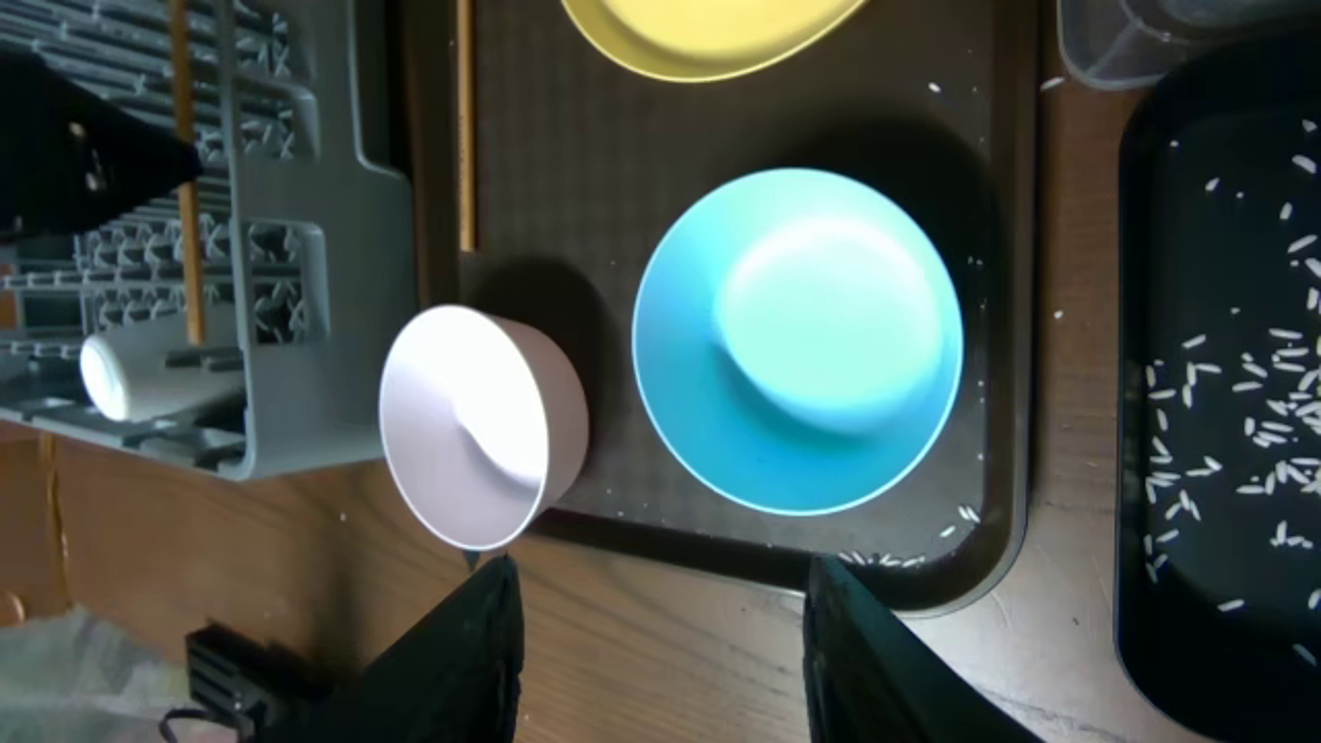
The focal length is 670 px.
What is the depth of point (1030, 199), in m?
0.223
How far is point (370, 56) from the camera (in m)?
0.374
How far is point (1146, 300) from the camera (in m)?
0.212
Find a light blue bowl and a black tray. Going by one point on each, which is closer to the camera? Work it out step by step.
Light blue bowl: pixel (799, 322), depth ≈ 26.8 cm
Black tray: pixel (1218, 669), depth ≈ 20.8 cm
Depths: 20.8 < 26.8
Closer: black tray
